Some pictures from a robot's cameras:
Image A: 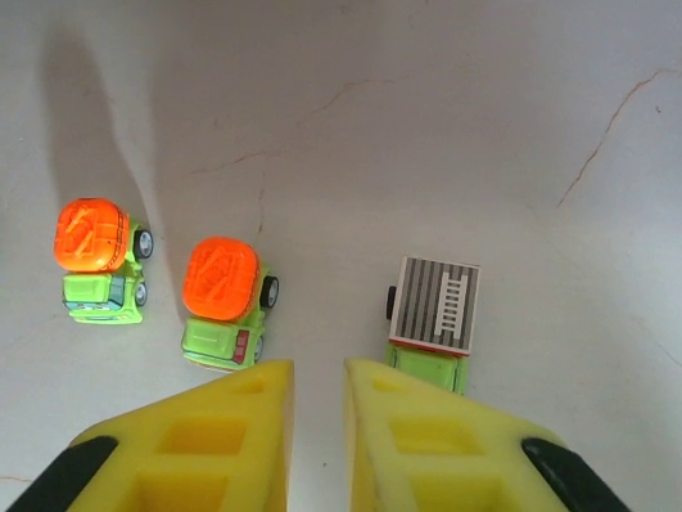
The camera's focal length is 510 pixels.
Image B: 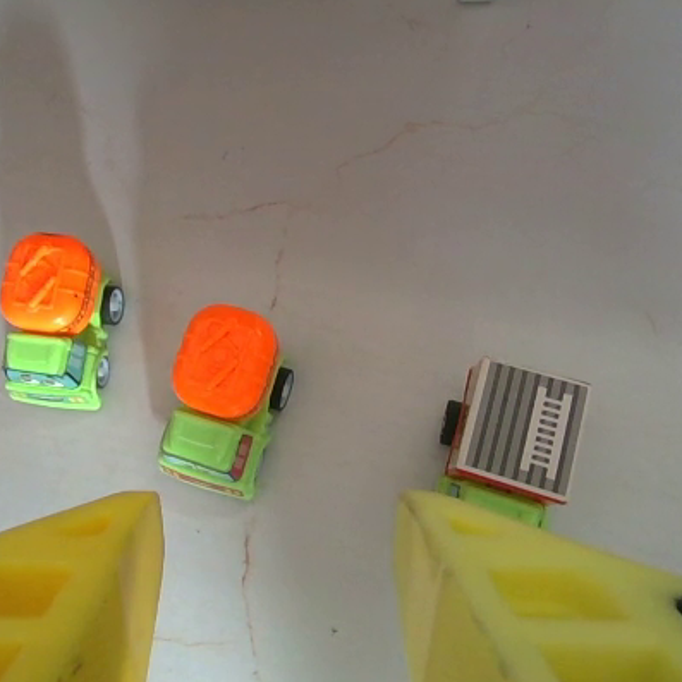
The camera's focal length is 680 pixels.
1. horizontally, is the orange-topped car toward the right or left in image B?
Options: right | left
left
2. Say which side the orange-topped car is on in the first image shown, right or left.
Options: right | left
left
